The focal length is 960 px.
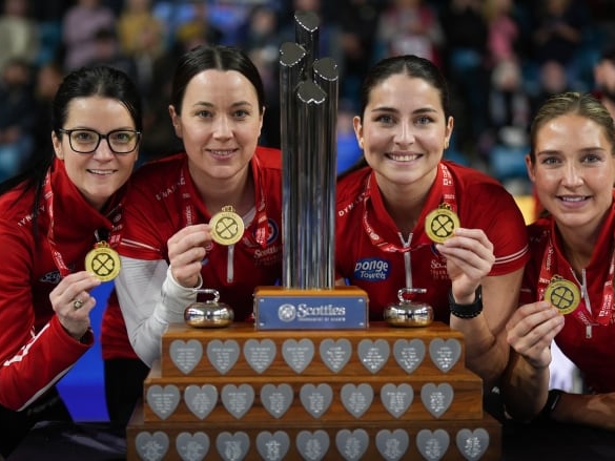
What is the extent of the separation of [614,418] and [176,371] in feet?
3.66

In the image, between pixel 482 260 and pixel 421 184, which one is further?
pixel 421 184

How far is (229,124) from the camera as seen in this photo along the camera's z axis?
2.51m

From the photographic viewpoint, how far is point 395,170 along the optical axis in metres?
2.44

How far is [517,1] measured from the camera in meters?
10.3

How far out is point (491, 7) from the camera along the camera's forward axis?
9.51 metres

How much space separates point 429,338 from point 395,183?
534 millimetres

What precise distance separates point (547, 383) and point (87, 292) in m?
1.15

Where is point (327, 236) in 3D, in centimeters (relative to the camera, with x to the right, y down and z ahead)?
(5, 1, 226)

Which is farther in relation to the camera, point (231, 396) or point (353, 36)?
point (353, 36)

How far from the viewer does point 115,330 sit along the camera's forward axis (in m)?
2.91

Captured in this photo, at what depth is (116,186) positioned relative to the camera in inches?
101

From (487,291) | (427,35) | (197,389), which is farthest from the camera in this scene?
(427,35)

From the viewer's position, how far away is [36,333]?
2.62 meters

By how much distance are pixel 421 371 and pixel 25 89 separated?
679 cm

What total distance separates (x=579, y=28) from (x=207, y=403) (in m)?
8.46

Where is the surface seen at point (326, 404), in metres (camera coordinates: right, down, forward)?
(0.04, 0.38, 2.10)

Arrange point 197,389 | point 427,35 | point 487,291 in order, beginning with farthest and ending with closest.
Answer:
1. point 427,35
2. point 487,291
3. point 197,389

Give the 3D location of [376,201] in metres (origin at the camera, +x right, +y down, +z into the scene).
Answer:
(0.19, -0.08, 2.58)

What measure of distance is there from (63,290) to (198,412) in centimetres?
42

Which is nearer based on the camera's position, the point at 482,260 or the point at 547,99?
the point at 482,260

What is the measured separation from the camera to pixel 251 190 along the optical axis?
269 centimetres

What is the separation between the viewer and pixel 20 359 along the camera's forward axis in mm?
2344
